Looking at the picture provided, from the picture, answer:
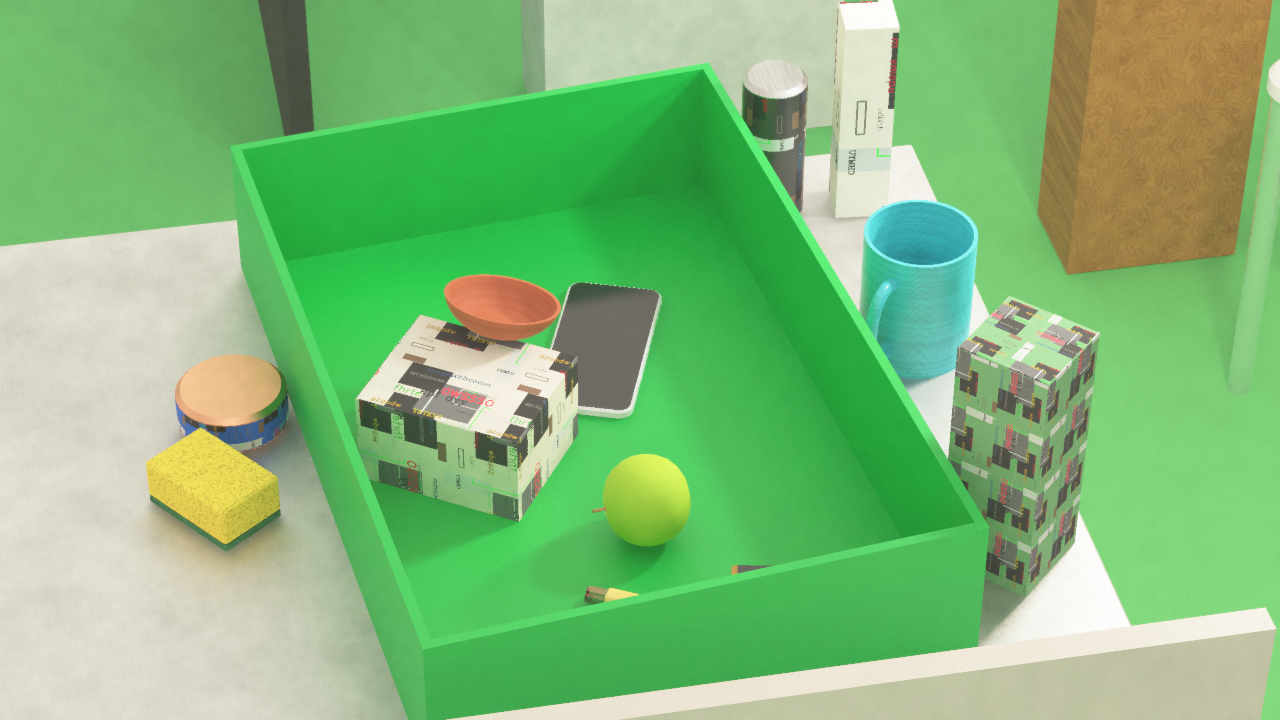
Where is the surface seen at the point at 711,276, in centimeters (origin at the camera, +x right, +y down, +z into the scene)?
(5.8, -6.8, 262.7)

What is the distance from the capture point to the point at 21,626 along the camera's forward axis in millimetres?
2308

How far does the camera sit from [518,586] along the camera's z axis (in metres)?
2.339

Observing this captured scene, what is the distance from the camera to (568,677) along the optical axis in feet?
7.144

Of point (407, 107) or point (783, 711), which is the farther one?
point (407, 107)

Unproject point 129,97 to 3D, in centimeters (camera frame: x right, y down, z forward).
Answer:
(-70.4, -36.2, 447.0)

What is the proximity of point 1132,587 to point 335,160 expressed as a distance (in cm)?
143.5

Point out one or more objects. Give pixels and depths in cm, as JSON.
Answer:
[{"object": "phone", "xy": [607, 343], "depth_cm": 254.6}, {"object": "can", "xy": [779, 119], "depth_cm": 261.5}]

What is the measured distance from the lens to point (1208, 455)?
3887 mm

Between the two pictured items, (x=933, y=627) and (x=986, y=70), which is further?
(x=986, y=70)

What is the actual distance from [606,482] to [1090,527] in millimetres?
1535

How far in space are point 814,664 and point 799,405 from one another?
31.0 cm

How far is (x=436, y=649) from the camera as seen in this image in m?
2.123

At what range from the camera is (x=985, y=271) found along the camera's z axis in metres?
4.170

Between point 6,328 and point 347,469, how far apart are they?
0.425 m

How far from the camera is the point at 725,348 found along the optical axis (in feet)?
8.381

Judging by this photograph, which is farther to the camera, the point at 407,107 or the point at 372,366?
the point at 407,107

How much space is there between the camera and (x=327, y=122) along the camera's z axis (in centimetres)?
442.5
